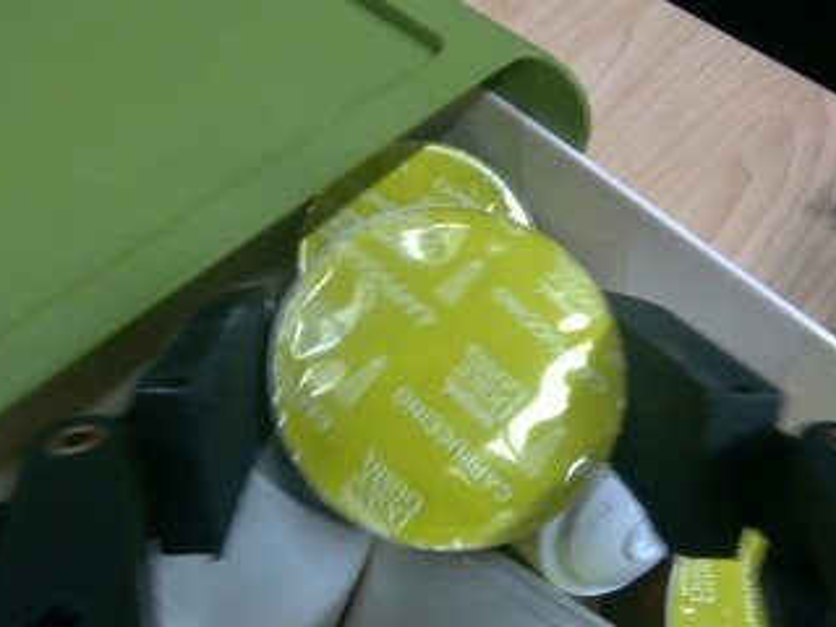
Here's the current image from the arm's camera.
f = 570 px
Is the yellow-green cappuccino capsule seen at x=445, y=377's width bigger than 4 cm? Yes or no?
Yes.
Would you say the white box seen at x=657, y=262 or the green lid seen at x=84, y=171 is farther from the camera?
white box
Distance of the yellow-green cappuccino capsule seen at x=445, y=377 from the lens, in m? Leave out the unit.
0.079
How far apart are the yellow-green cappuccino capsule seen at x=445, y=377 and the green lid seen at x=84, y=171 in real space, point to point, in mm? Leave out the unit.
66
